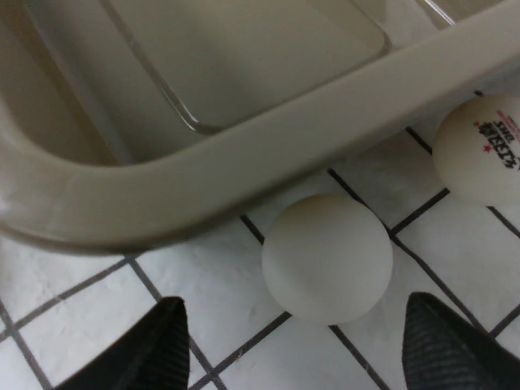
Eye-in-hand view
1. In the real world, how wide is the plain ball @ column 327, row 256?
40 millimetres
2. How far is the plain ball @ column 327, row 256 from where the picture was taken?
145 millimetres
